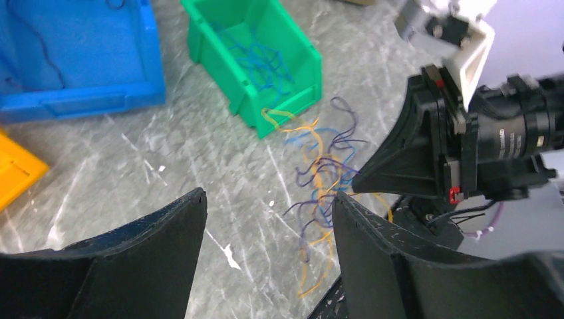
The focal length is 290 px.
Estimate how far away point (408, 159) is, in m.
0.249
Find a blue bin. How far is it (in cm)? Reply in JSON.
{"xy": [98, 34], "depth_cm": 35.5}
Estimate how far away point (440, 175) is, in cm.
23.7
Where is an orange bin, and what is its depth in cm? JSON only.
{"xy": [22, 167], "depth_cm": 25.7}
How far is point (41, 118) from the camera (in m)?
0.287
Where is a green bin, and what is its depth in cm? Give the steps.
Location: (255, 20)
Edge pixels: (212, 78), (291, 19)
Size in the image = sqrt((291 - 212)**2 + (78 - 19)**2) = 99 px
Actual size ~ 12.9 cm
Distance = focal length * actual size / size in the image = 290 * 12.9 / 99 = 37.8 cm
